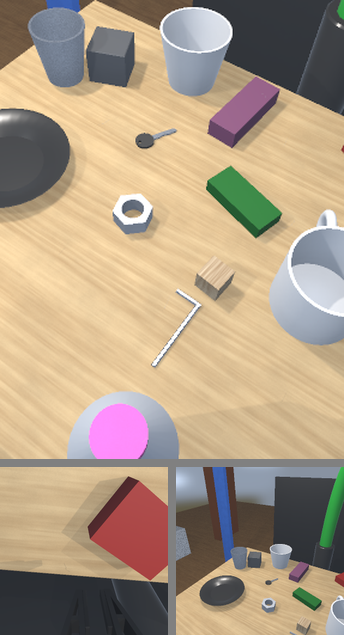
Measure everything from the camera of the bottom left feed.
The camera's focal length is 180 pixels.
Tell me if the block located at <141, 529> is nearer to the camera than 7 centimetres.
no
Is pixel <129, 541> nearer the camera than pixel <80, 556> is?
yes
Camera-to-pixel <76, 552> range?
approximately 15.9 centimetres
Distance of pixel <156, 505> from the lens?
approximately 11.9 centimetres
Distance between the block located at <141, 529> and pixel <107, 484> please
approximately 4.1 centimetres
Compare pixel <136, 486> with pixel <107, 484>: which one is closer to the camera?
pixel <136, 486>
